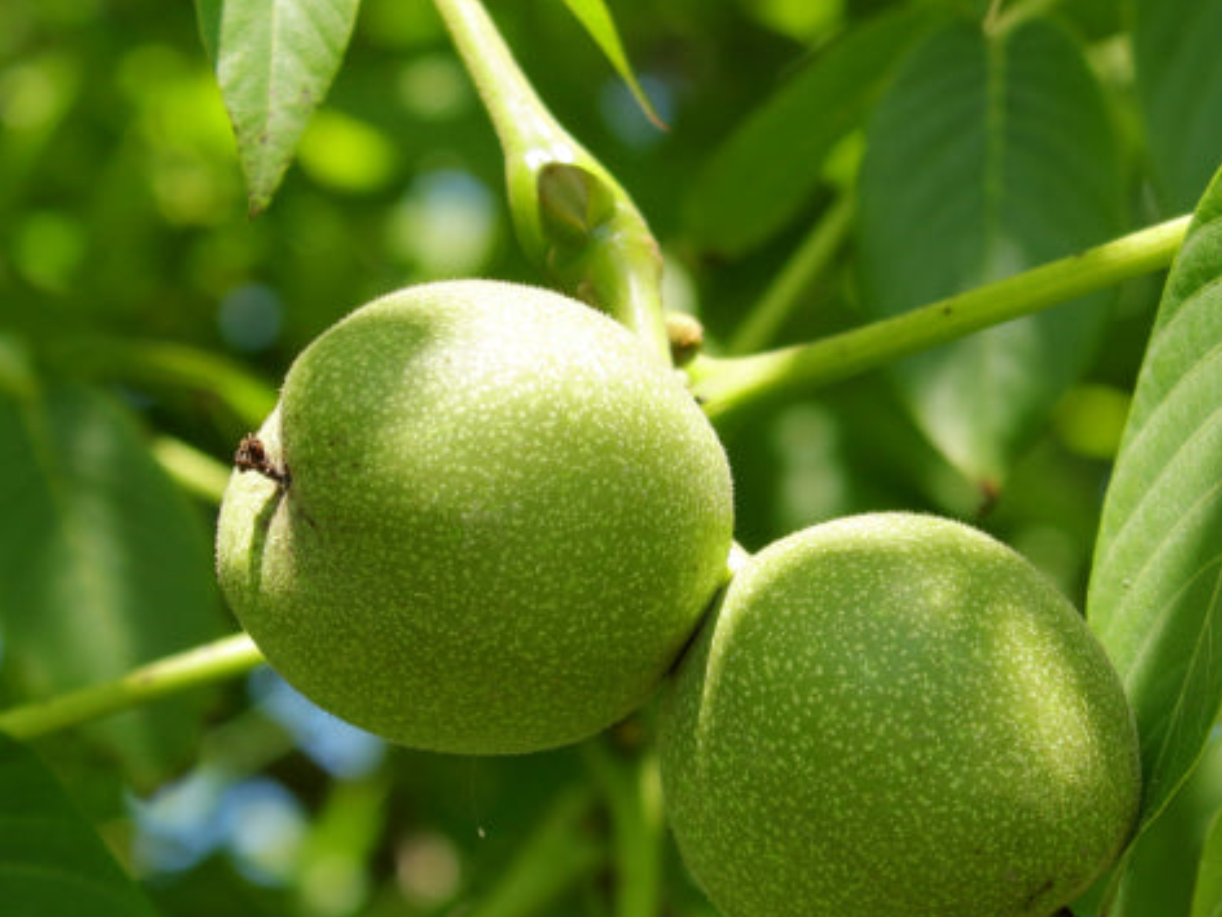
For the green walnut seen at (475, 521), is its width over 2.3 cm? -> yes
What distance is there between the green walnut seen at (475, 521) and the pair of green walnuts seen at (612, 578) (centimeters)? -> about 1.3 cm
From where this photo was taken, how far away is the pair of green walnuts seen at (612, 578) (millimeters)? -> about 291 mm
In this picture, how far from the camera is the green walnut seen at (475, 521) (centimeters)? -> about 28.6 cm
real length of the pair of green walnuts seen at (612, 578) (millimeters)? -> about 82 mm
